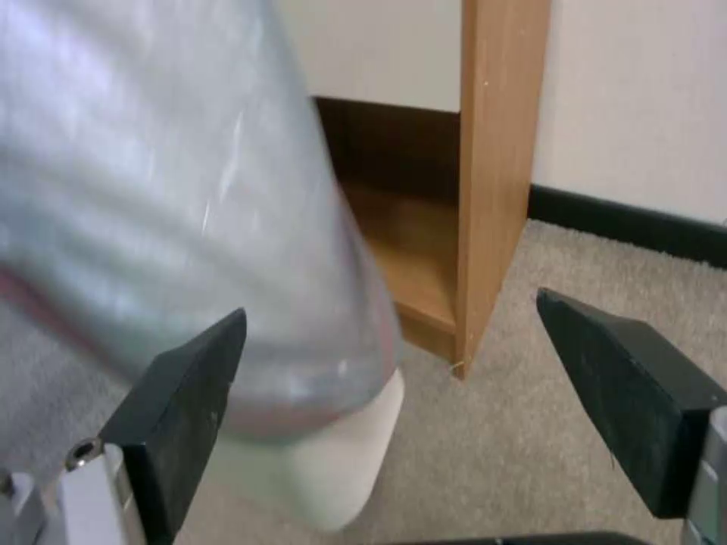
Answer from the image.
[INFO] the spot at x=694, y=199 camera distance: 566 mm
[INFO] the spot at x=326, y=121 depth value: 788 mm
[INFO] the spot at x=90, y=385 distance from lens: 590 mm
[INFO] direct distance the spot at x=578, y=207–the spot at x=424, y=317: 371 mm
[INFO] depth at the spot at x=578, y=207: 669 mm
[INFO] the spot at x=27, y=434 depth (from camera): 533 mm
